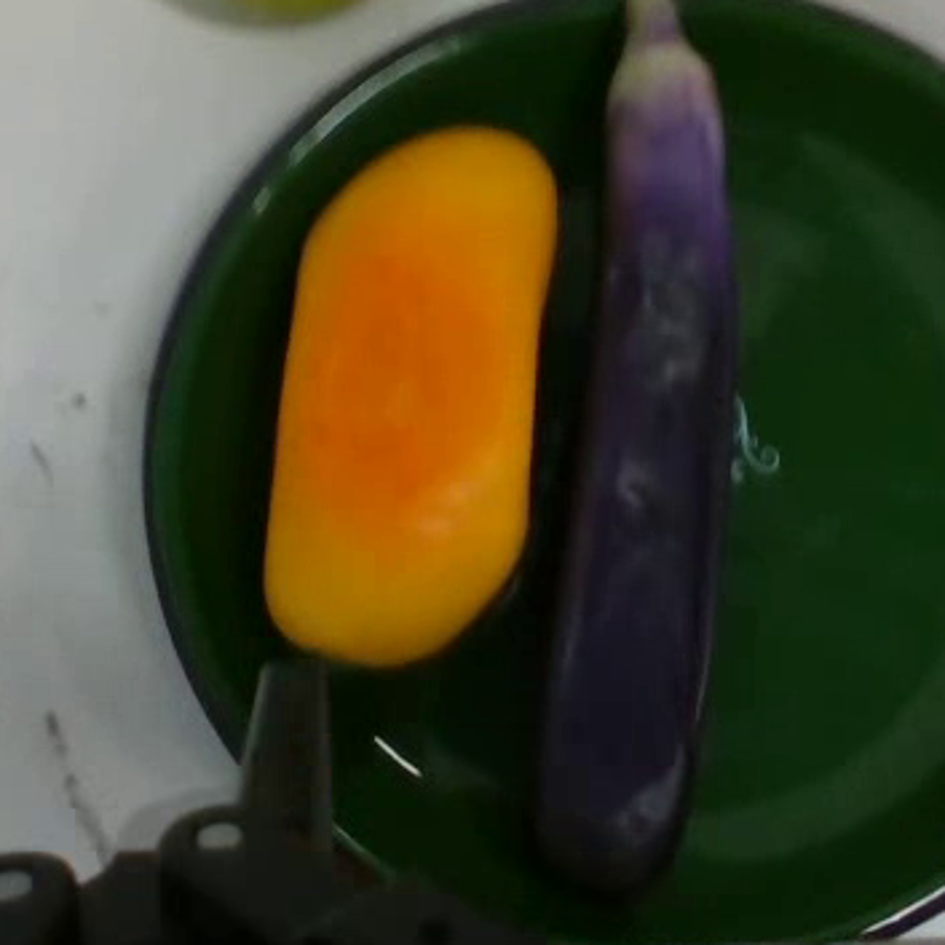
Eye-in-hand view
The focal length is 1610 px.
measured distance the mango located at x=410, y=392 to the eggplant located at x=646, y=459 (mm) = 51
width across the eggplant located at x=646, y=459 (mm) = 30
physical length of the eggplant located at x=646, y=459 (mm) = 179
